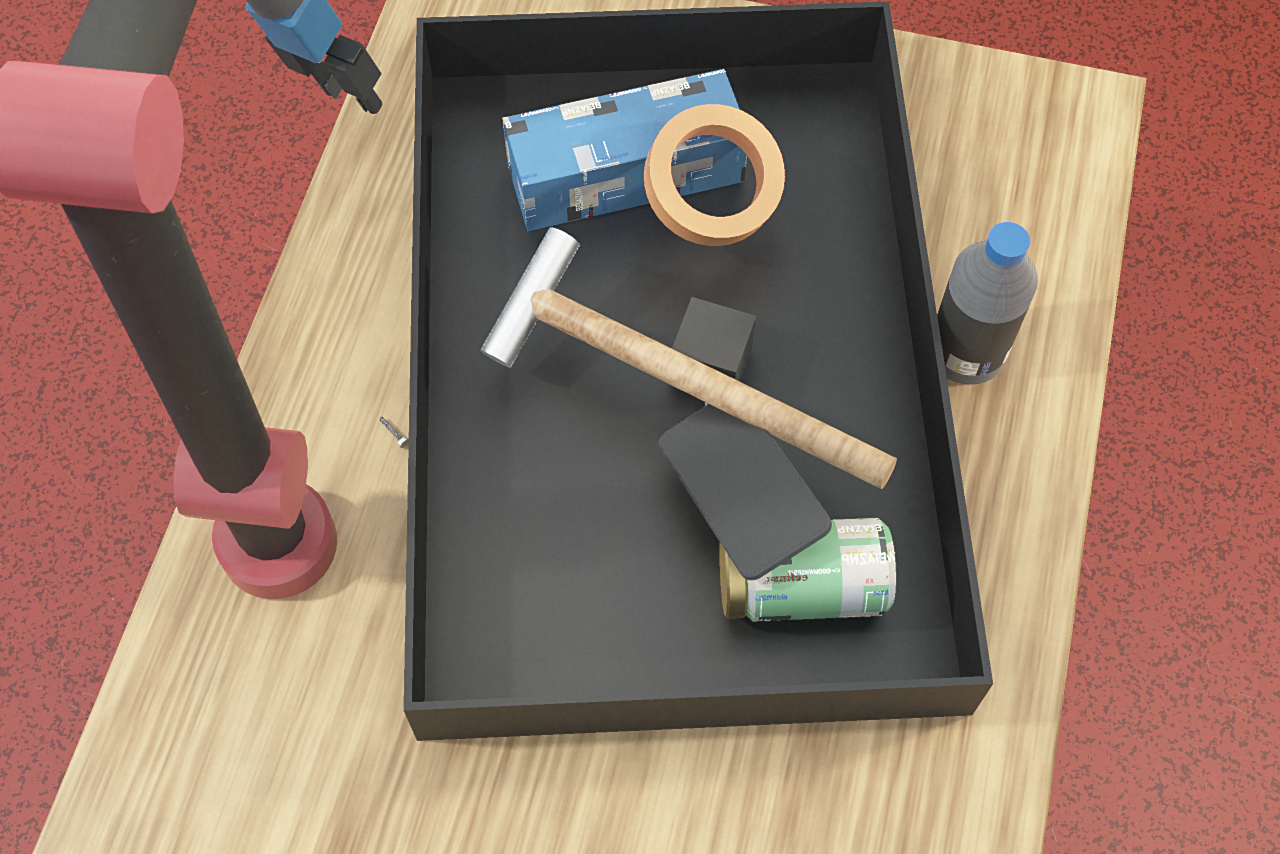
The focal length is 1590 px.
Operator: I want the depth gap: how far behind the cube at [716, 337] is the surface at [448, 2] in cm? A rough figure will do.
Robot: 22 cm
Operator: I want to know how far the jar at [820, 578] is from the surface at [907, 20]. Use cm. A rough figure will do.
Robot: 164 cm
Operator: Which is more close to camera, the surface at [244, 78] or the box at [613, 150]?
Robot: the box at [613, 150]
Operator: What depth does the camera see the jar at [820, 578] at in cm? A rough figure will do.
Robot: 112 cm
